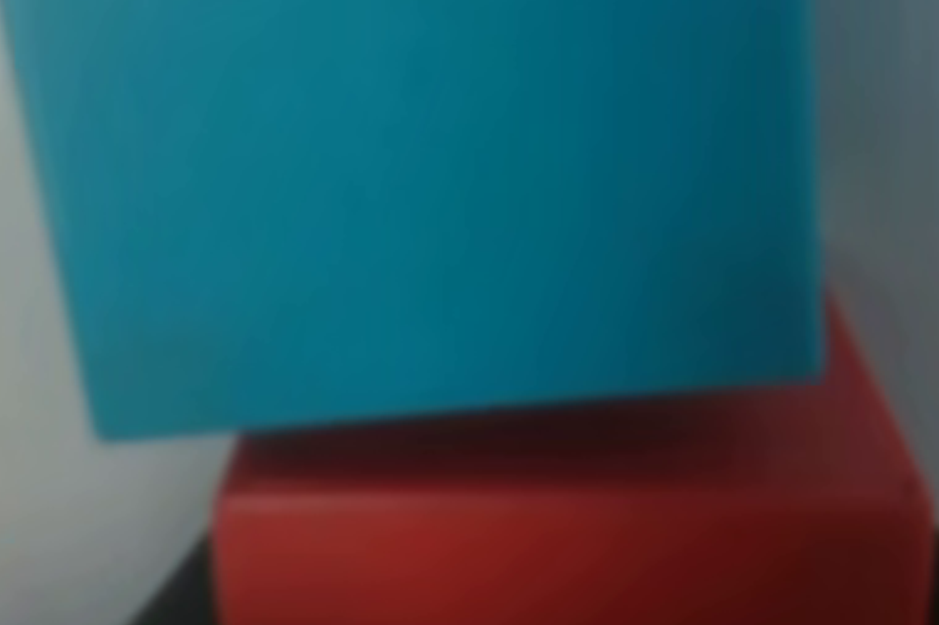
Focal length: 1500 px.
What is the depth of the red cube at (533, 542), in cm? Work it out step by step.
True size: about 4.5 cm
Edges: (213, 542), (932, 542)
Size in pixels = 932 - 213 = 719 px
Distance = focal length * true size / size in pixels = 1500 * 4.5 / 719 = 9.4 cm
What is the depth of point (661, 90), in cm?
8.0
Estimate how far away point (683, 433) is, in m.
0.100
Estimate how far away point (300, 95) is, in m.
0.080
